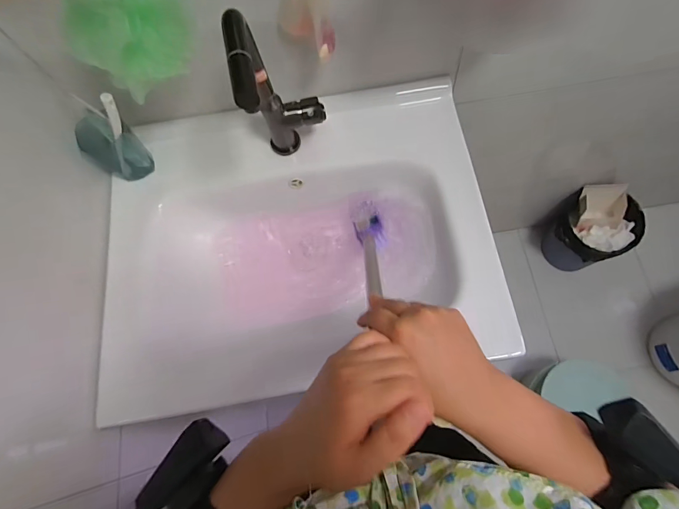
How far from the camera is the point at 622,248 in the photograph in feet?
3.964

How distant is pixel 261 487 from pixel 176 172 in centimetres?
57.8

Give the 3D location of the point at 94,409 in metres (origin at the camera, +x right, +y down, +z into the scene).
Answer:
(-0.344, 0.218, 0.566)

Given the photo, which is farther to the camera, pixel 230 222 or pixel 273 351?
pixel 230 222

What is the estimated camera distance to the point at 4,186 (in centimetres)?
51.4

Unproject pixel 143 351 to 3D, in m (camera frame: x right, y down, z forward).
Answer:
(-0.313, 0.155, 0.640)

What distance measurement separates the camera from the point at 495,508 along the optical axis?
0.720 feet

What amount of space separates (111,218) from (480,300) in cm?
61.0

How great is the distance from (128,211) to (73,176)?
0.298 ft

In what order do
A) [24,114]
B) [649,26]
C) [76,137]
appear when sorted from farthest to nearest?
[649,26] → [76,137] → [24,114]

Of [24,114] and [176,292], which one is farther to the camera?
[176,292]

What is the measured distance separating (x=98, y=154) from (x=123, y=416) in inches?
16.02

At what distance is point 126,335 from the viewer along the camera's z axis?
625 millimetres

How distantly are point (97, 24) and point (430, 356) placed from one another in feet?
1.572

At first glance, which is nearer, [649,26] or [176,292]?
[176,292]

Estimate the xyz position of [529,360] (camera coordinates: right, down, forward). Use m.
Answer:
(0.646, 0.359, 1.263)

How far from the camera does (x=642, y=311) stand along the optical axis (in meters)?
1.570

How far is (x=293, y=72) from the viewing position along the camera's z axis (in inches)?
25.06

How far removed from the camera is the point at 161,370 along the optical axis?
652 mm

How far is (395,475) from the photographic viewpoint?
0.879ft

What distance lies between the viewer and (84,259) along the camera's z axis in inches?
24.59

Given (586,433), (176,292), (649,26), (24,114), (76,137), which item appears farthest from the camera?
(649,26)

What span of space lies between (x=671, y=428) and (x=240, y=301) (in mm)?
1707
